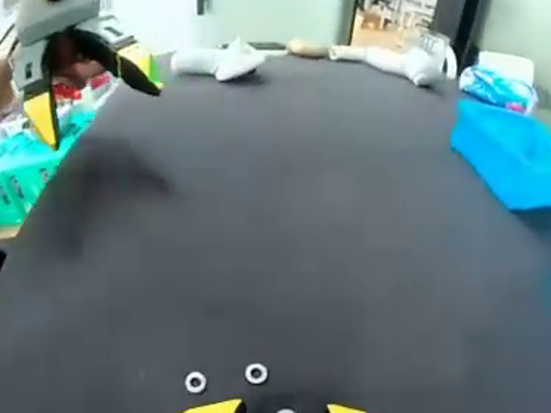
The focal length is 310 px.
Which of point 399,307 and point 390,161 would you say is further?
point 390,161

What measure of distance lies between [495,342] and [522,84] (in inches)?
18.54

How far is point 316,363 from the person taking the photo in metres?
0.131

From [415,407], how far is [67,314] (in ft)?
0.628

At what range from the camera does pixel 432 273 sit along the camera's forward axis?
17.3 centimetres

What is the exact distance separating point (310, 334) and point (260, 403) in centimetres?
4.3

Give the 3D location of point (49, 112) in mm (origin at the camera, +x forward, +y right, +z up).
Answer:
(157, -143, 67)

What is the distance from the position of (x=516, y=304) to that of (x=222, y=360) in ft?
0.615

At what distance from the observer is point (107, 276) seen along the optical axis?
16.3 cm

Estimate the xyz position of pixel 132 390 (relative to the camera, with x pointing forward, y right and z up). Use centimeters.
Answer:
(11.6, -6.8, -8.2)

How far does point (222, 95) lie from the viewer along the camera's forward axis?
35.1 centimetres

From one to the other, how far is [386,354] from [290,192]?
127 mm

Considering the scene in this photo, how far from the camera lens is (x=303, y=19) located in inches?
55.17

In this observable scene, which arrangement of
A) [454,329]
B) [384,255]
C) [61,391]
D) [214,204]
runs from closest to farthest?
[61,391] → [454,329] → [384,255] → [214,204]

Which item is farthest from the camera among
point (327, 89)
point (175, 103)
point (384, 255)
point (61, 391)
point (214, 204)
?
point (327, 89)

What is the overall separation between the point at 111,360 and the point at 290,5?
5.430 ft

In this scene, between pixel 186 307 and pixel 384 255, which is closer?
pixel 186 307

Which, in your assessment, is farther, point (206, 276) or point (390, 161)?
point (390, 161)

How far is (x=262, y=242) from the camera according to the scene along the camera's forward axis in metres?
0.186

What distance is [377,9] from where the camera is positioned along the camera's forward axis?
11.964ft

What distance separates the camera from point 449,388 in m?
0.118

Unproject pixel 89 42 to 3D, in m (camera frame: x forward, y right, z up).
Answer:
(0.206, -0.156, 0.148)

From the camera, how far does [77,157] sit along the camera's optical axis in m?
0.260
